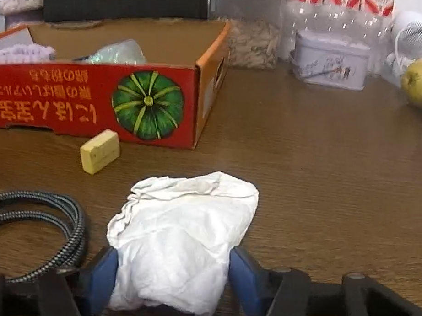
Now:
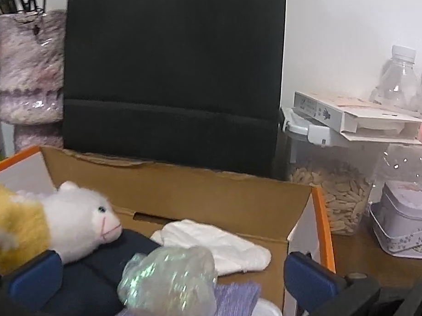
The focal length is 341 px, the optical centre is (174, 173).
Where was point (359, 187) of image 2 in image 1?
[269, 28]
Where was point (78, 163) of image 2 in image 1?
[56, 31]
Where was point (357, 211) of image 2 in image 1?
[271, 47]
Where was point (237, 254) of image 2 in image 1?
hidden
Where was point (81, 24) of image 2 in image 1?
out of view
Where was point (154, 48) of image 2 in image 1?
out of view
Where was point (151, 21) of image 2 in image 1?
out of view
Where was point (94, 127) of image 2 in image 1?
[68, 5]
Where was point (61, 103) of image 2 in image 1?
out of view
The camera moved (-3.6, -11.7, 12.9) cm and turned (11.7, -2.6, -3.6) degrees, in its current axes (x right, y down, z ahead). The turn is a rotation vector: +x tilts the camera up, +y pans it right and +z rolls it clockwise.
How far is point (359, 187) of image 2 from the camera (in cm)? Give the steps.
Same point in image 1: (269, 28)
Lens distortion: too large to triangulate
Estimated depth ≈ 33.3 cm
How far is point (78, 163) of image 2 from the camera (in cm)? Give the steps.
Same point in image 1: (56, 31)
Lens distortion: too large to triangulate
Estimated depth ≈ 39.1 cm
